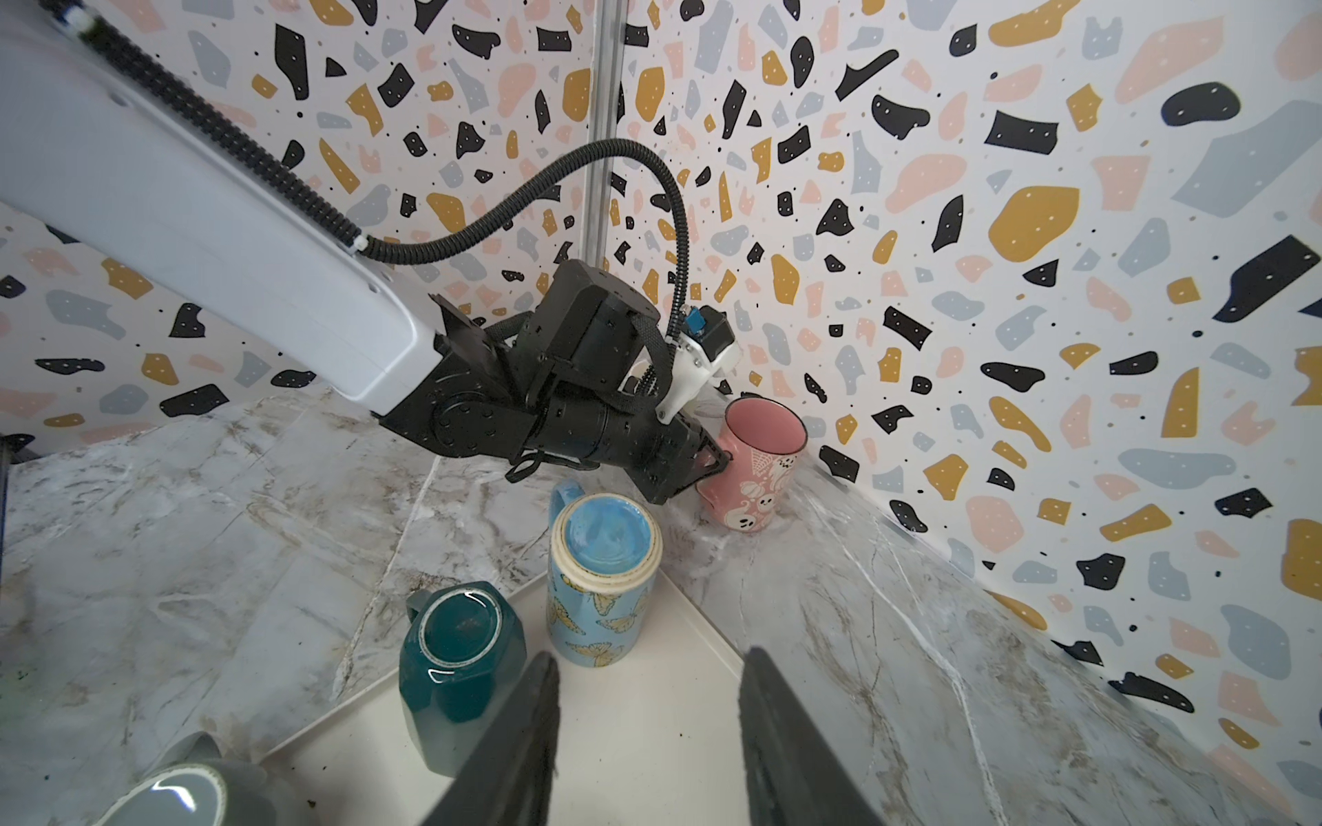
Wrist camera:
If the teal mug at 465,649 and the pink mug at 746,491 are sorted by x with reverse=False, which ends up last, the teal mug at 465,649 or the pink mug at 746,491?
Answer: The pink mug.
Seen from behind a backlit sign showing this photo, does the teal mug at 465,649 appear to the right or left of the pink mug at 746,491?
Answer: Right.
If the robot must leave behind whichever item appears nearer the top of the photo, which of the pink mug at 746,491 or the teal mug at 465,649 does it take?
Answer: The teal mug.
